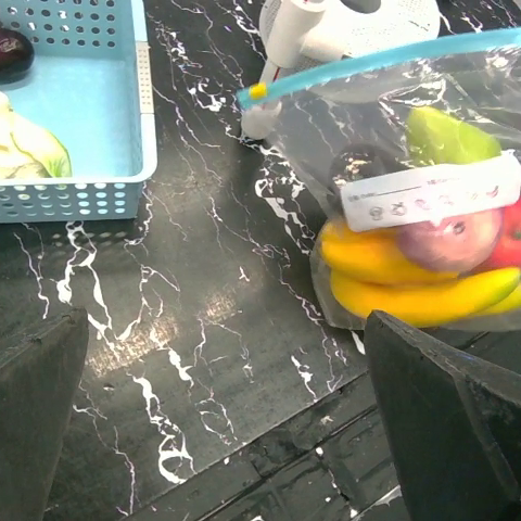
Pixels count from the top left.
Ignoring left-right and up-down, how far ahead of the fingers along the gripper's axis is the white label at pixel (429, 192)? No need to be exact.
16 cm more.
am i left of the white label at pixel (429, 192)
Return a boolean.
true
